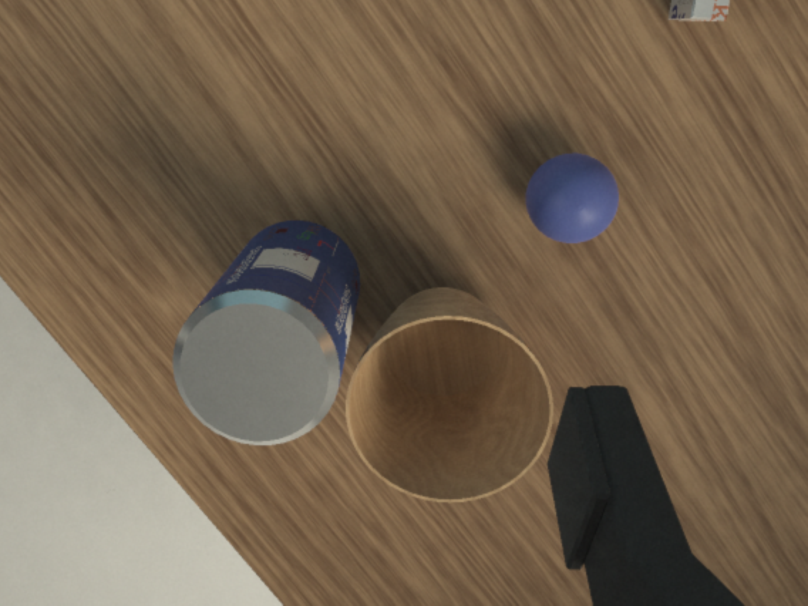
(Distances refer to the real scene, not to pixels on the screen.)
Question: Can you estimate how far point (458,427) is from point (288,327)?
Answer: 0.144 metres

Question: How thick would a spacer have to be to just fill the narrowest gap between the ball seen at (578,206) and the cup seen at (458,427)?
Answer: 0.044 metres

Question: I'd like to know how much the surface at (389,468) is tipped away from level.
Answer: 83 deg

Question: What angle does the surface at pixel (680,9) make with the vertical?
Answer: 0 deg

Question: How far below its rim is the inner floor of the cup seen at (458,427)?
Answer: 0.077 metres

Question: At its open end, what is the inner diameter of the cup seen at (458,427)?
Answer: 0.087 metres

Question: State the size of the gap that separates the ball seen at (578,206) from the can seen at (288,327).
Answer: 0.090 metres

